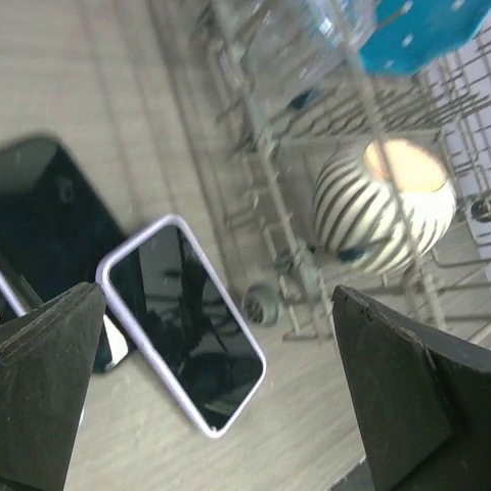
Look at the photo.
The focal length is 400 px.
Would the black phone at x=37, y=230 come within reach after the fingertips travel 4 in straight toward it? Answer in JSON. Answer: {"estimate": false}
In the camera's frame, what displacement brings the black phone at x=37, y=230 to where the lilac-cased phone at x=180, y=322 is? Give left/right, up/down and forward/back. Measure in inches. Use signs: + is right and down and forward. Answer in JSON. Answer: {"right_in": 3.3, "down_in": 2.4, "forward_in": 1.2}
